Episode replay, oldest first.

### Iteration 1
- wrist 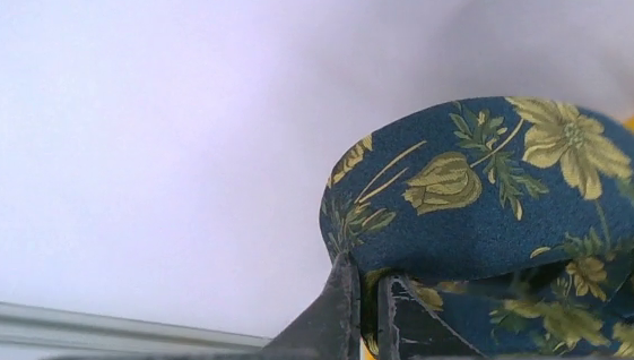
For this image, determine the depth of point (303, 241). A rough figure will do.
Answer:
431mm
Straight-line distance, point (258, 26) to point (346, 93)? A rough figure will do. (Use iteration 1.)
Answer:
66mm
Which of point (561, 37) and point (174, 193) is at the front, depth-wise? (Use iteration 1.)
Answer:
point (561, 37)

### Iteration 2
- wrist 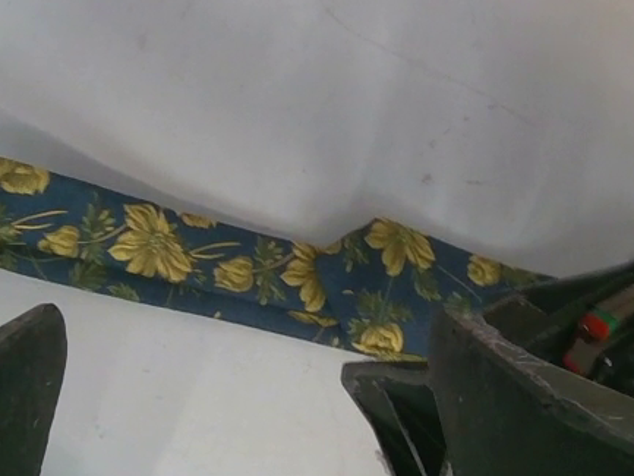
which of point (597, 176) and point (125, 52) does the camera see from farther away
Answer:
point (597, 176)

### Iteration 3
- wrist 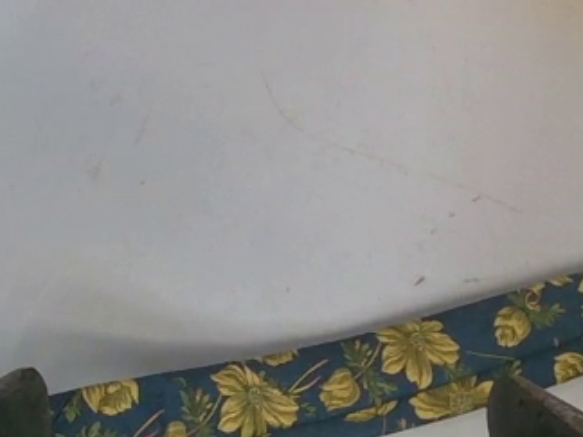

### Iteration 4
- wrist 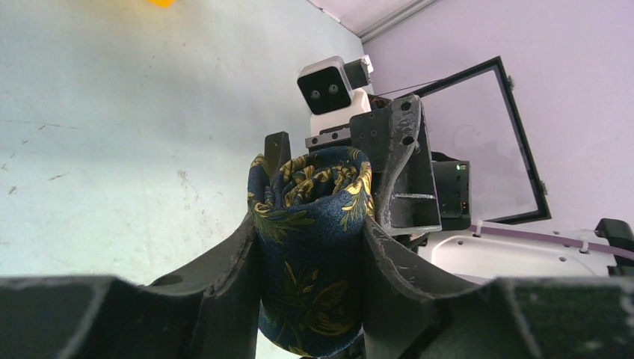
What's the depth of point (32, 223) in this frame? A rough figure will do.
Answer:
270mm
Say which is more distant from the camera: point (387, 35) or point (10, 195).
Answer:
point (387, 35)
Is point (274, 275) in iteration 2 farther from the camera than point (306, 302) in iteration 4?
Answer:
yes
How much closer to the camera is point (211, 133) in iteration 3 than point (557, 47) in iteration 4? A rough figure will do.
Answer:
285mm
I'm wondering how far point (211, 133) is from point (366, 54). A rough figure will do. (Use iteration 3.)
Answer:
104mm
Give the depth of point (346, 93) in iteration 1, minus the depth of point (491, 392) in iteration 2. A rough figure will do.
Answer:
176mm
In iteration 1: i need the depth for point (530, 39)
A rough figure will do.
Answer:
263mm
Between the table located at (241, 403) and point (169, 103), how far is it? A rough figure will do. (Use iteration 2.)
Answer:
163mm
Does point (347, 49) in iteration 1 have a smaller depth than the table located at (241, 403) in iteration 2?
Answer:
yes
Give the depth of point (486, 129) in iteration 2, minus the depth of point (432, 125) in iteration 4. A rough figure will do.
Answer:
-388mm
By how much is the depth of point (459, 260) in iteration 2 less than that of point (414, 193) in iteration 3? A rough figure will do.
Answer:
65mm
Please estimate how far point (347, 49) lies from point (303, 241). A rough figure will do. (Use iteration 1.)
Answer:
211mm
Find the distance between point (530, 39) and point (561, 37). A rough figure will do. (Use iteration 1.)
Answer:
19mm
